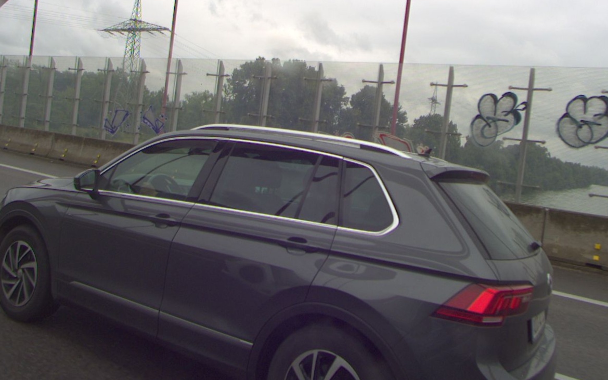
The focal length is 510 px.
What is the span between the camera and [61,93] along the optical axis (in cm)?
2202

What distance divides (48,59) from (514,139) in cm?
1983

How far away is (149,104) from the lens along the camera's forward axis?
18.8 meters

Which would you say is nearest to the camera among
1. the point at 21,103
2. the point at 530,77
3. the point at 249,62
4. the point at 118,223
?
the point at 118,223

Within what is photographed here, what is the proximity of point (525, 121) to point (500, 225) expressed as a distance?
1096cm

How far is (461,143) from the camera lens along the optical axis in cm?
1298

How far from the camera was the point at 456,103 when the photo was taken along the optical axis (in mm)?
12895

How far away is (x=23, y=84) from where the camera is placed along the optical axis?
23.5 metres

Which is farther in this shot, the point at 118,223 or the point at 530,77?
the point at 530,77

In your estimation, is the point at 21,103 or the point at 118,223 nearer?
the point at 118,223

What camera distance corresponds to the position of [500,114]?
41.0ft

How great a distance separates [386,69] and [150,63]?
967 cm

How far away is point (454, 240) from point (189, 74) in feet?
55.8

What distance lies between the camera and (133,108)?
64.3 feet

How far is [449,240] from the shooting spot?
7.85ft

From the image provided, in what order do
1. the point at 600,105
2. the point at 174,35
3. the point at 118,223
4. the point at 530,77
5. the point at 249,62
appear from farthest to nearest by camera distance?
1. the point at 249,62
2. the point at 174,35
3. the point at 530,77
4. the point at 600,105
5. the point at 118,223

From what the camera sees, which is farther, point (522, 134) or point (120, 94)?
point (120, 94)

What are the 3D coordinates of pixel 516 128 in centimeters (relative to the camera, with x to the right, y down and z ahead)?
(514, -143, 1228)

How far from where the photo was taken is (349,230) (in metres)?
2.41

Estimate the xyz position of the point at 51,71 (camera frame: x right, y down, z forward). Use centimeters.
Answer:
(-1116, -505, 2247)

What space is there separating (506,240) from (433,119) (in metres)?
11.7

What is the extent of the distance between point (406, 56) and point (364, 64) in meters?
1.69

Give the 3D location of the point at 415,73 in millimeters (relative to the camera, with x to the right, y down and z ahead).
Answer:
(2990, -2996, 13492)
